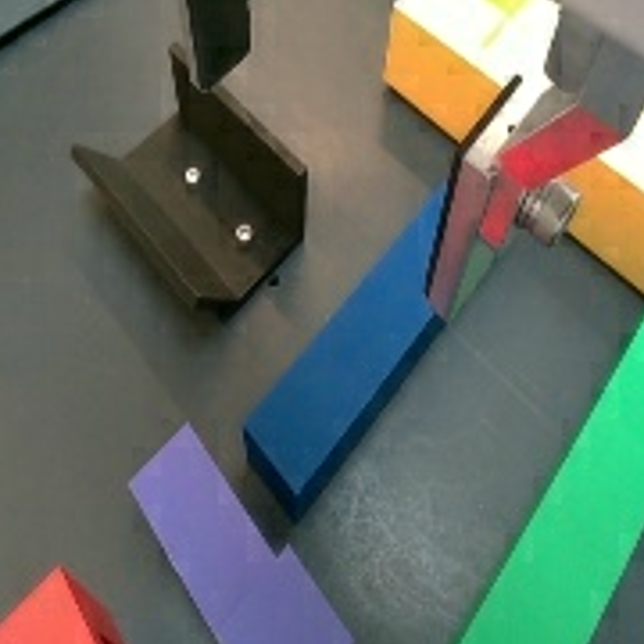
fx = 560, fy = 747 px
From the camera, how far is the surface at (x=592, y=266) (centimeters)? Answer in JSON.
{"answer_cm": 35.4}

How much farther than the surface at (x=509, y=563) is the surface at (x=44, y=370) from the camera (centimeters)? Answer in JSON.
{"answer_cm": 6.4}

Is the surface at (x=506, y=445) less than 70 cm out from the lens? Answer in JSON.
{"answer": true}

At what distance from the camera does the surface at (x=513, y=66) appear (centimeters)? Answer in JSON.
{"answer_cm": 34.5}

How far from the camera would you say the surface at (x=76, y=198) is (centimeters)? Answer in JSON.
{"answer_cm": 36.0}

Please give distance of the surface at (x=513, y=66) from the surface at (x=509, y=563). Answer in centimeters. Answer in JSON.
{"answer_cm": 22.3}

